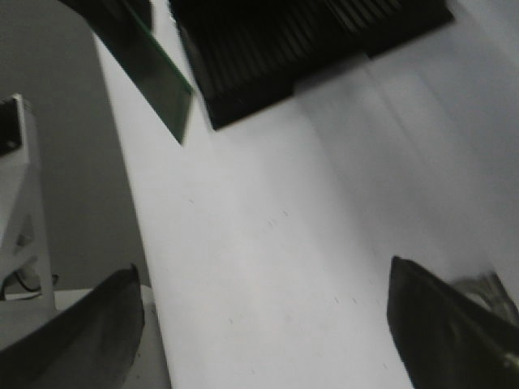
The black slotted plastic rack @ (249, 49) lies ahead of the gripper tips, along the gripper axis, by 13.5 inches.
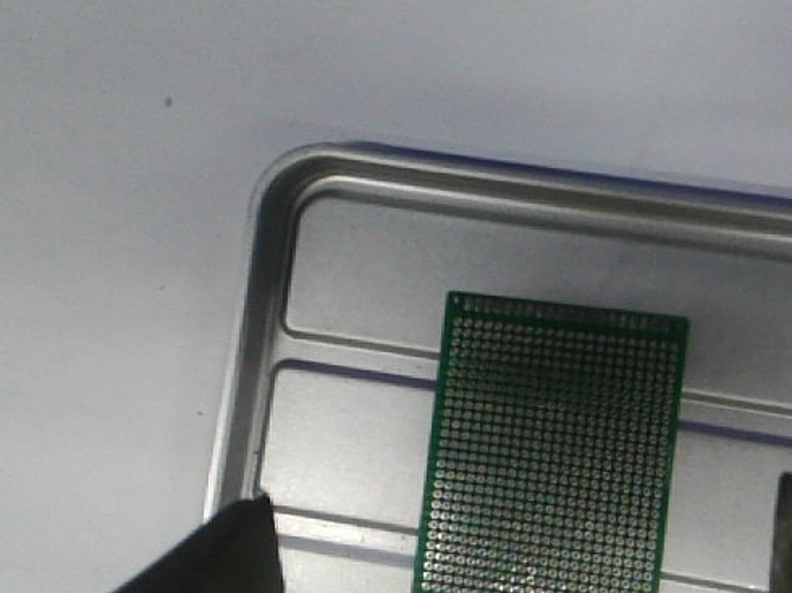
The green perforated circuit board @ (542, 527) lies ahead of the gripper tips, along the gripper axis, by 2.7 inches.
